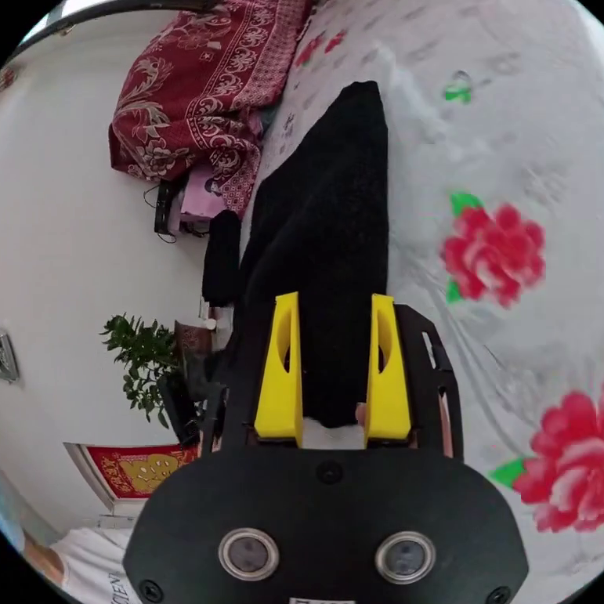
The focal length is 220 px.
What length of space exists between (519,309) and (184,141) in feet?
2.90

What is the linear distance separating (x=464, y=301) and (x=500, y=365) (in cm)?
6.4

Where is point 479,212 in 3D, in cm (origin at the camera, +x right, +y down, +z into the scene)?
(15.5, -8.0, 14.5)

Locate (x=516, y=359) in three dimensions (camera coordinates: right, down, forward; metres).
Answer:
(0.164, 0.045, 0.115)

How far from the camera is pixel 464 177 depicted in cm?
15.2

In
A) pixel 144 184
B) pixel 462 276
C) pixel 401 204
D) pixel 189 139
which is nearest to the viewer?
pixel 462 276

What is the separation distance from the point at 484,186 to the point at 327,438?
1.194ft

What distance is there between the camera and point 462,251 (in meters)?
0.16

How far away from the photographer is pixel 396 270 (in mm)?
223

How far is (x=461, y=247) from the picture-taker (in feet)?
0.53

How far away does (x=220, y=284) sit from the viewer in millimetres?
769

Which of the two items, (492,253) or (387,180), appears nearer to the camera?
(492,253)

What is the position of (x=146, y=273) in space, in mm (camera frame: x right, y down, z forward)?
(-875, -160, 1068)

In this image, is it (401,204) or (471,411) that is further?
(401,204)

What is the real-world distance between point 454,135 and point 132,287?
4.698ft

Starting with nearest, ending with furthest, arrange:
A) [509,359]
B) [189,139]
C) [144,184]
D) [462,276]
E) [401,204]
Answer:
[509,359] → [462,276] → [401,204] → [189,139] → [144,184]

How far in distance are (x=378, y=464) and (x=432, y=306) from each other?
0.18 metres

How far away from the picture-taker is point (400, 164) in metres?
0.22

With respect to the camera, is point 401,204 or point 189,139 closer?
point 401,204

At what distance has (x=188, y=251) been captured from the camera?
115.1 cm

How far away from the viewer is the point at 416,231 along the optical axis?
203mm

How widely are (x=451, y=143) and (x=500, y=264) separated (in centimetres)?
13.7

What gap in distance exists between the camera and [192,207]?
2.426ft
